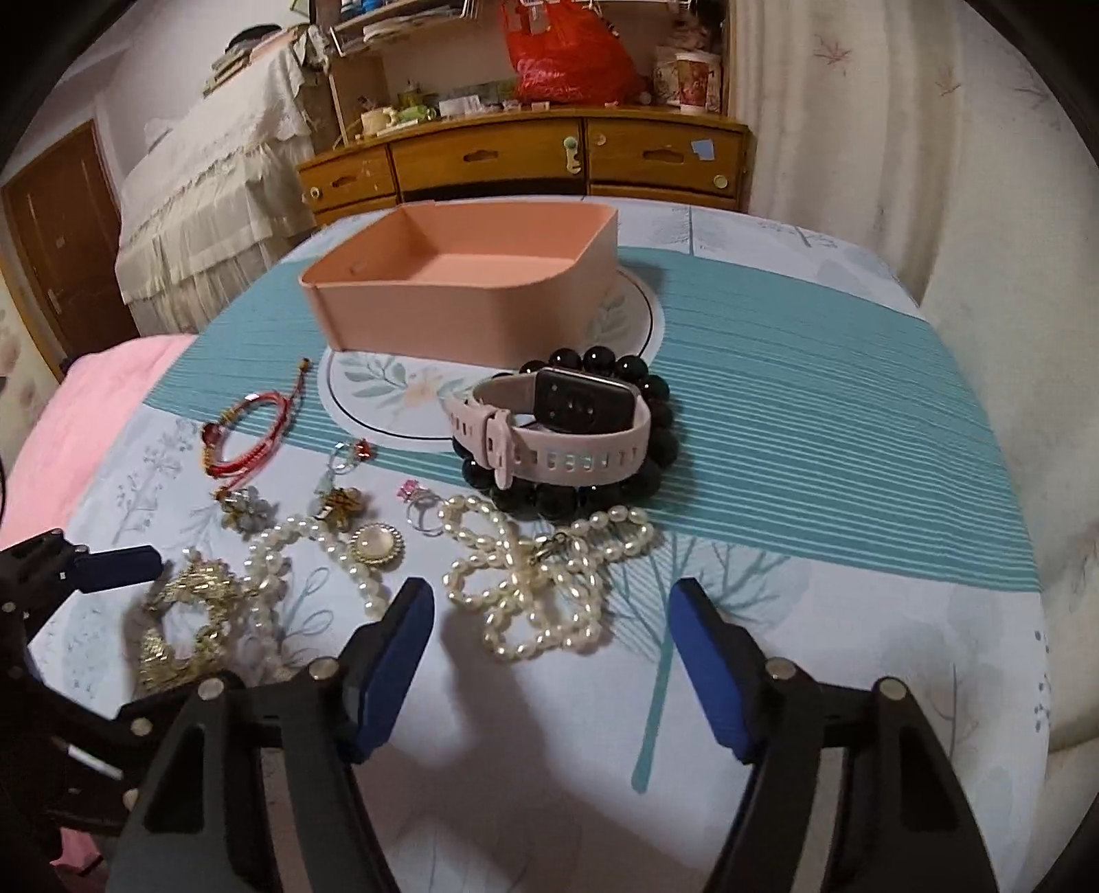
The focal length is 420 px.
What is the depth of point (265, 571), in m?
0.138
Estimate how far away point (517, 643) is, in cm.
12.0
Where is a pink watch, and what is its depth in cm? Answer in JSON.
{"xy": [601, 417], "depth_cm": 15.3}
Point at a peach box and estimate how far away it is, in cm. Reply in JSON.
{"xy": [524, 302], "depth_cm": 16.7}
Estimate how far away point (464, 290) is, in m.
0.165
